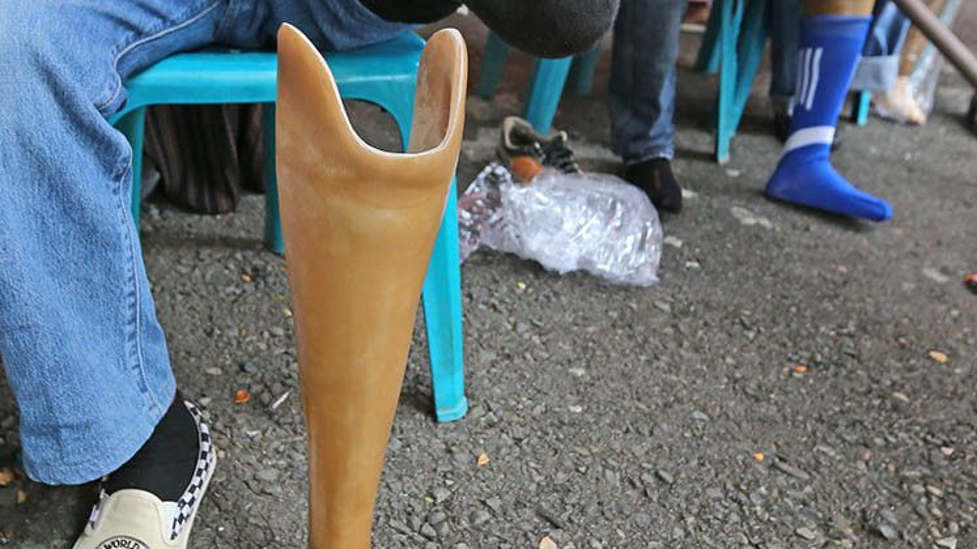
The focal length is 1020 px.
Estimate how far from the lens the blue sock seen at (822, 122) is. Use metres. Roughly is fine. approx. 1.6 m
